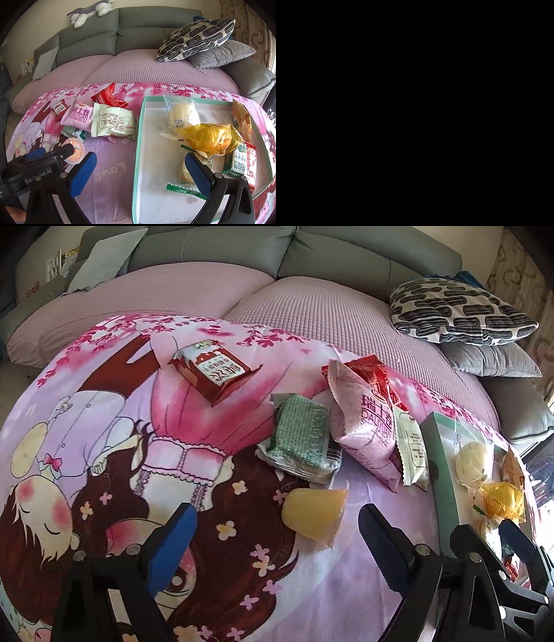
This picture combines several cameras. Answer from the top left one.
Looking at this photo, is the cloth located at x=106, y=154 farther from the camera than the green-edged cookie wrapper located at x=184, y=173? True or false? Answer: true
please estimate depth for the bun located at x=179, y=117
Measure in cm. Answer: The camera is 15.6 centimetres from the bun located at x=179, y=117.
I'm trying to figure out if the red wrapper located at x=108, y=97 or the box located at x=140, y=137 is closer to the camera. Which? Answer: Closer: the box
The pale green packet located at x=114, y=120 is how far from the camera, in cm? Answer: Around 17.3 centimetres.
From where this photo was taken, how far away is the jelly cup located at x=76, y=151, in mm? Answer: 159 millimetres.
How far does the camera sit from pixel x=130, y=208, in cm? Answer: Maybe 11.1 centimetres.
